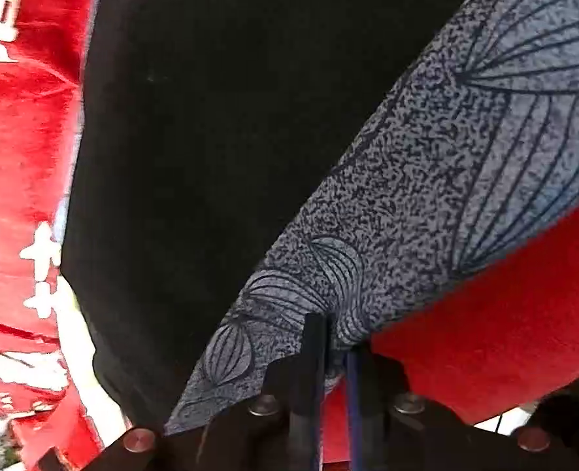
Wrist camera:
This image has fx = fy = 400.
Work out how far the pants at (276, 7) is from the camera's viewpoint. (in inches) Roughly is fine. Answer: Approximately 5 inches.
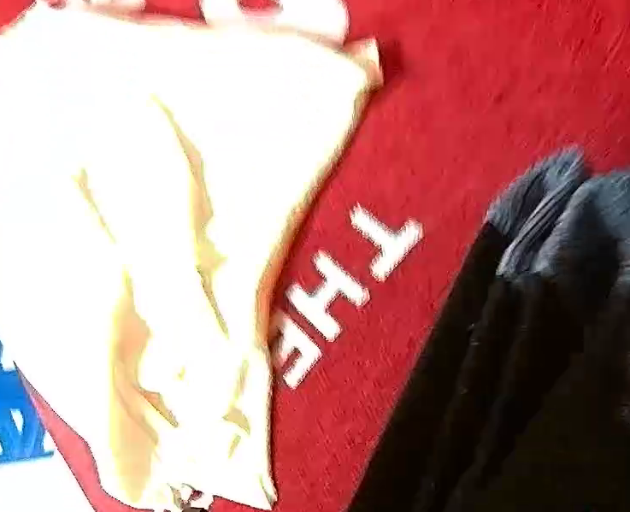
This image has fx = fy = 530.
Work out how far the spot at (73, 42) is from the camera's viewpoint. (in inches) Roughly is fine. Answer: Approximately 14 inches.
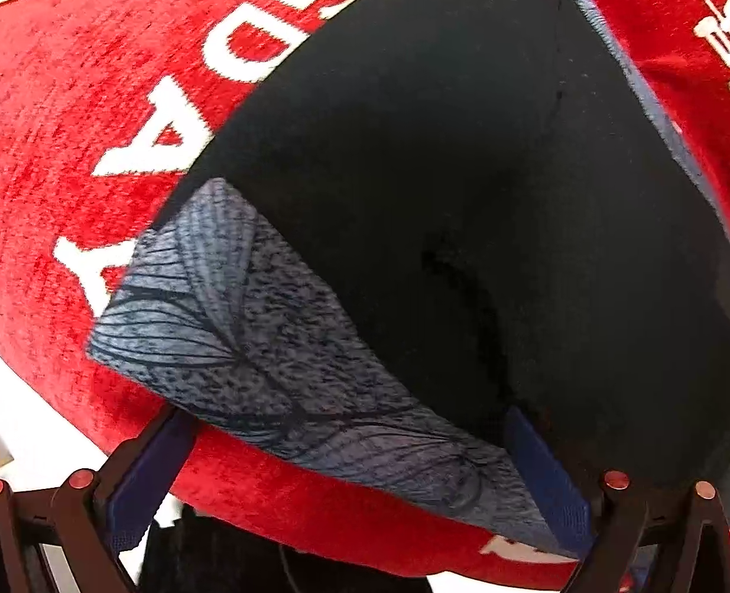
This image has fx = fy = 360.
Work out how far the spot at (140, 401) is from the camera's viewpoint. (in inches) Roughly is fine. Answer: Approximately 5 inches.
